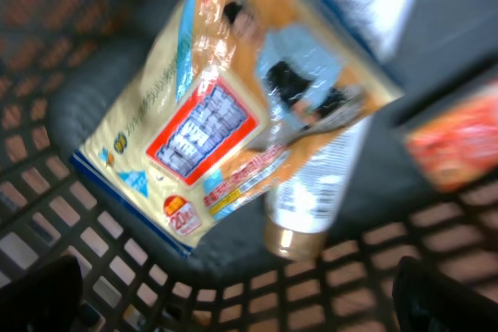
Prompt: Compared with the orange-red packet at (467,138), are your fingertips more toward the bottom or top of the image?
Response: bottom

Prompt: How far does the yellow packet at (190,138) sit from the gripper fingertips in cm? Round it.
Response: 11

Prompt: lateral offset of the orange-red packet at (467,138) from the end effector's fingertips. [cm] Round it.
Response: right by 15

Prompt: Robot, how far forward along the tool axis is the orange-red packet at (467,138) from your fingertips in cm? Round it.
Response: 10

